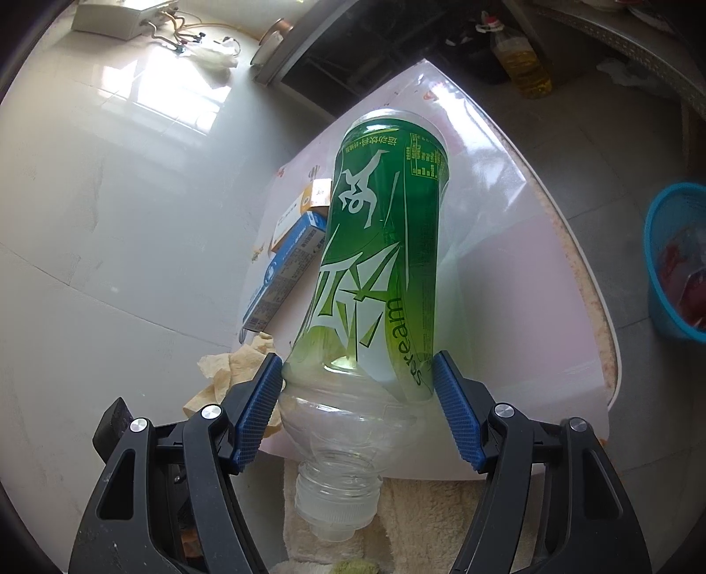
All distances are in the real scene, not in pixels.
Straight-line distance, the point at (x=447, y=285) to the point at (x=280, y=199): 56 cm.
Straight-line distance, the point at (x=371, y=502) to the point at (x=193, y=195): 78 cm.
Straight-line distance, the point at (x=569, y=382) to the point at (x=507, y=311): 6 cm.
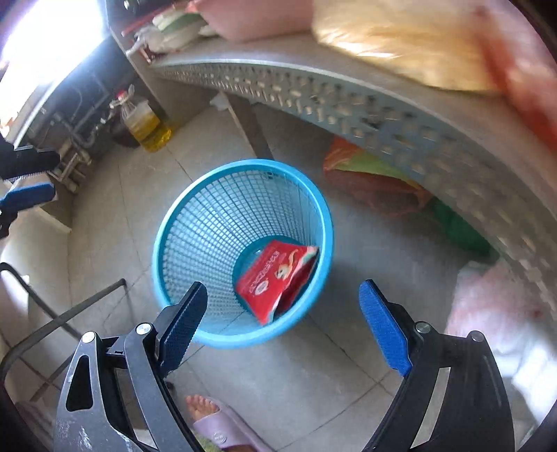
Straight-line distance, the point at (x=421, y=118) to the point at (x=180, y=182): 72 cm.
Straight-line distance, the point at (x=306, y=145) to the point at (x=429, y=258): 43 cm.
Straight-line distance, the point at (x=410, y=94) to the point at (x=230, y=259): 38 cm.
